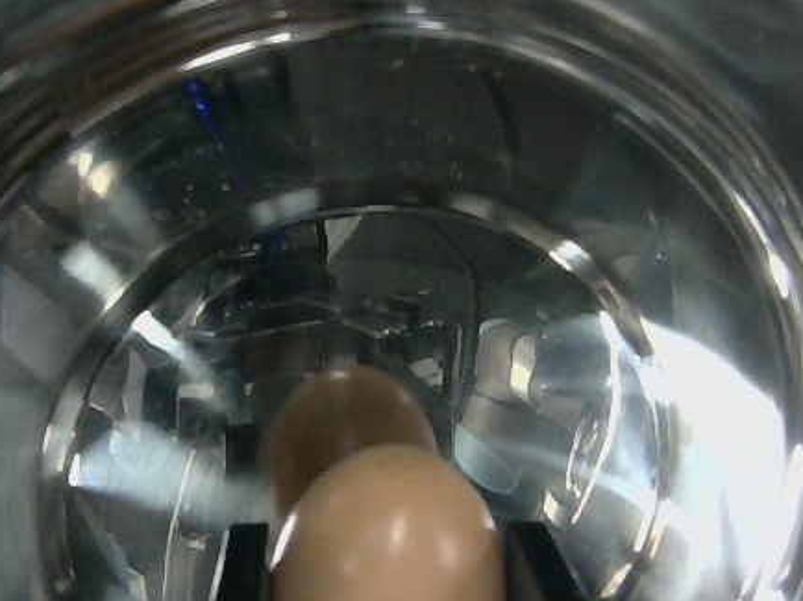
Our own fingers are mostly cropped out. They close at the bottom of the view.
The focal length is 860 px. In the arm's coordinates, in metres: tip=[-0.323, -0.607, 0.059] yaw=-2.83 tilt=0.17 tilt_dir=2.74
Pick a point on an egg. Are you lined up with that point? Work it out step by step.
Egg: pixel (385, 583)
Going straight down, the gripper lands at: (385, 574)
Error right in the image: about -0.004 m
Error up in the image: about 0.014 m
Image right, in the arm's axes = (cos(yaw), sin(yaw)) = (cos(-2.83), sin(-2.83)) = (-0.952, -0.307)
Image up, in the arm's axes = (-sin(yaw), cos(yaw)) = (0.307, -0.952)
Move = error right * image right + error up * image up = -0.004 * (-0.952, -0.307) + 0.014 * (0.307, -0.952) = (0.008, -0.012) m
Target = tip + move = (-0.323, -0.607) + (0.008, -0.012) = (-0.315, -0.619) m
Distance to move = sqrt(0.008^2 + (-0.012)^2) = 0.014 m
Lined up (within 0.02 m)? 0.014 < 0.02, so yes
